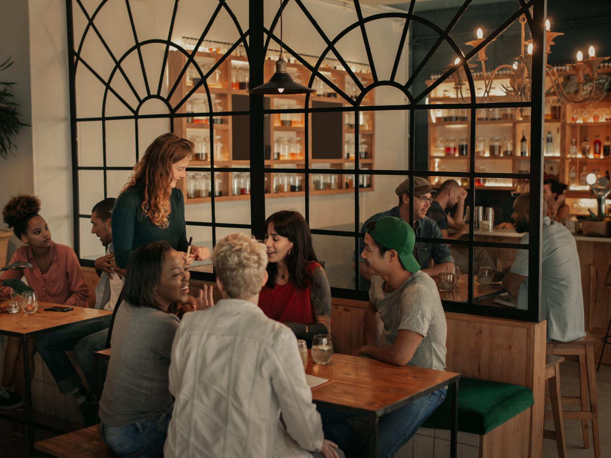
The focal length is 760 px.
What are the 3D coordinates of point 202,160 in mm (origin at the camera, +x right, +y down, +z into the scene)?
(-914, -610, 6775)

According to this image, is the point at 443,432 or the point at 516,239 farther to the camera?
the point at 516,239

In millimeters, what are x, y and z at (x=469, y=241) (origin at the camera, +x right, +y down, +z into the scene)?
(817, 64, 3808)

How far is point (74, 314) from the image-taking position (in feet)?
13.5

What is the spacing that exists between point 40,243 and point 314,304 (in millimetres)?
1858

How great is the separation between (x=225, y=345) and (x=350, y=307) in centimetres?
205

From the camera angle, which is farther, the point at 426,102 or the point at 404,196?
the point at 426,102

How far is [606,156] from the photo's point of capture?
8984mm

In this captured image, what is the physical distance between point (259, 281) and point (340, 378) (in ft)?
2.27

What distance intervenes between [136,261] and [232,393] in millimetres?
776

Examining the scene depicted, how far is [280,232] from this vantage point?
11.9 feet

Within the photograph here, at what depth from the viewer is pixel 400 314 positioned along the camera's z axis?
3204 mm

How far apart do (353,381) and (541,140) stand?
1494mm

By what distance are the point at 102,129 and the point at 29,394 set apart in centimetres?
240

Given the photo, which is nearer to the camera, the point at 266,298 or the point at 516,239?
the point at 266,298

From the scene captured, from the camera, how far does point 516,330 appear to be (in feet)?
11.8

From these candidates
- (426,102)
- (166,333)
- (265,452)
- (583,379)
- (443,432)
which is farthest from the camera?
(426,102)

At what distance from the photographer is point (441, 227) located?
4659 millimetres

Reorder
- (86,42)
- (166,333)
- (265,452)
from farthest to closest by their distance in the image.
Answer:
(86,42), (166,333), (265,452)

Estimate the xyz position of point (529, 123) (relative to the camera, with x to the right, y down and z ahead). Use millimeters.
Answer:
(2948, -1394, 10062)

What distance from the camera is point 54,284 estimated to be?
4636 mm

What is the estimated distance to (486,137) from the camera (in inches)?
396

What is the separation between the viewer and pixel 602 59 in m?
5.90
